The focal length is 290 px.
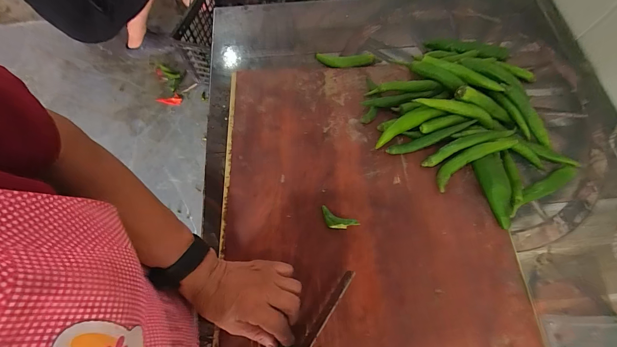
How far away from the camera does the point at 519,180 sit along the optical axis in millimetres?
437

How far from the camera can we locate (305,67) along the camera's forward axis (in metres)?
0.540

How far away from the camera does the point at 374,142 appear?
461mm

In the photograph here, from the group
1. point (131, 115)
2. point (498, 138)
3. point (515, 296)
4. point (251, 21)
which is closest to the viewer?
point (515, 296)

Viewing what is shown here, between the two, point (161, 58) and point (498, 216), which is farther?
point (161, 58)

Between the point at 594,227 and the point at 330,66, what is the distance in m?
0.487

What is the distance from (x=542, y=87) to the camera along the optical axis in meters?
0.530

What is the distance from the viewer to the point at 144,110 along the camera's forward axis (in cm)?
139.9

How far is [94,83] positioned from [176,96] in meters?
0.451

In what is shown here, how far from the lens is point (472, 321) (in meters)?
0.358

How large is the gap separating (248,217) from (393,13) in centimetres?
52.9

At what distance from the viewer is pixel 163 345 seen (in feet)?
0.862

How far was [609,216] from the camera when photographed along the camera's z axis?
0.431m

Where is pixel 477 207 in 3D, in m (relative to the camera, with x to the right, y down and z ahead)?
(0.248, 0.051, 0.421)

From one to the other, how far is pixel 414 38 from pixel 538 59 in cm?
24.3

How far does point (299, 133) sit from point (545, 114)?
43.8 cm

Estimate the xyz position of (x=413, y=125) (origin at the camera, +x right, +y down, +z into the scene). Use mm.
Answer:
(163, -75, 445)

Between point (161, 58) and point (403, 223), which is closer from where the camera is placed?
point (403, 223)

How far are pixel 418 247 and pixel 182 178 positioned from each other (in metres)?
1.124

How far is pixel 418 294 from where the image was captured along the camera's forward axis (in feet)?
1.215

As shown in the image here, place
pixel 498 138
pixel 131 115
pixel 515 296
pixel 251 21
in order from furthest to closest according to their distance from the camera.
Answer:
pixel 131 115, pixel 251 21, pixel 498 138, pixel 515 296

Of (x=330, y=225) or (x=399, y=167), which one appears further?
(x=399, y=167)

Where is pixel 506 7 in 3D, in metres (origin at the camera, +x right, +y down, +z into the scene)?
(0.424, -0.355, 0.613)
